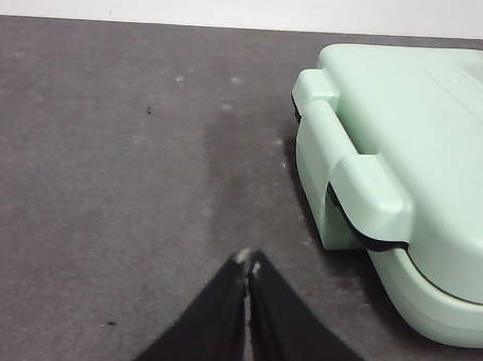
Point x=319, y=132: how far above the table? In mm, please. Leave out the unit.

67

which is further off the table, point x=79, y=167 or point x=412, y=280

point x=412, y=280

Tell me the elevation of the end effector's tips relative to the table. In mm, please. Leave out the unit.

121

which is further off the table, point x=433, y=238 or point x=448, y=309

point x=433, y=238

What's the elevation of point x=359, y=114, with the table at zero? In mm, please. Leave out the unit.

79

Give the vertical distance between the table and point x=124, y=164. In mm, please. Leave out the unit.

0

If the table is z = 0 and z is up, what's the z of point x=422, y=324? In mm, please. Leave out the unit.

32

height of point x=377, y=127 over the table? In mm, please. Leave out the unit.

83

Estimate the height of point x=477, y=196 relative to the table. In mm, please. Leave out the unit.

86

